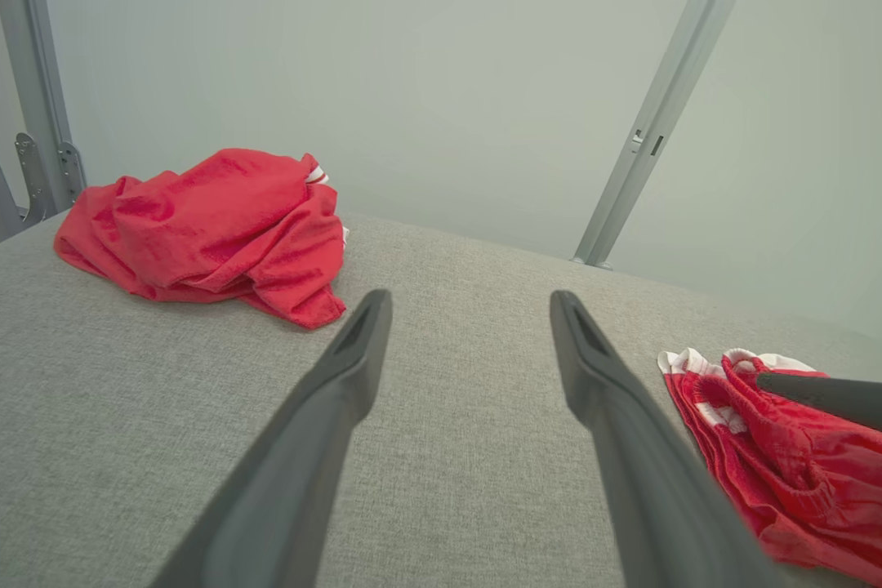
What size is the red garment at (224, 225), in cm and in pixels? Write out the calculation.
Actual size ≈ 19.9 cm
Endpoints: (78, 199), (342, 247)
Apparent size = √((342 − 78)² + (247 − 199)²) = 268 px
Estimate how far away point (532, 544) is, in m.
0.19
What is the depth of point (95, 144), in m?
0.68
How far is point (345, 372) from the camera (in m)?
0.08
